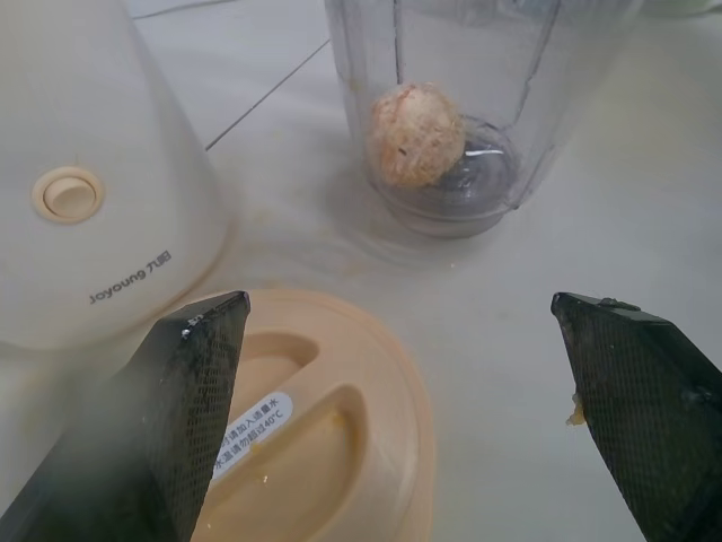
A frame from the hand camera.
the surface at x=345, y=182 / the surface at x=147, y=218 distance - 11.9 cm
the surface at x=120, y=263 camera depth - 19.0 cm
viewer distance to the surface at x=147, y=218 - 18.7 cm
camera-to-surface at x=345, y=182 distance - 26.9 cm
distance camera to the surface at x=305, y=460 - 15.2 cm
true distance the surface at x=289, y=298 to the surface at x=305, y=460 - 7.3 cm
